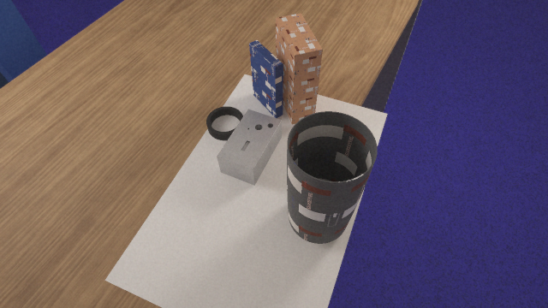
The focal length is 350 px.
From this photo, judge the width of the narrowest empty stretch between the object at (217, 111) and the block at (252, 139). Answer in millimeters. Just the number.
10

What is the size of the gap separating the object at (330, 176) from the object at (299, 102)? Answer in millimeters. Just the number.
190

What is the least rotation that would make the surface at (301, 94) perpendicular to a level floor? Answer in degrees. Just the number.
0

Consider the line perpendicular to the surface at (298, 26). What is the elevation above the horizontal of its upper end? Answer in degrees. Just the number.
90

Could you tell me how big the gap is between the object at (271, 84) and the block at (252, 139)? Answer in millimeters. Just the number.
49

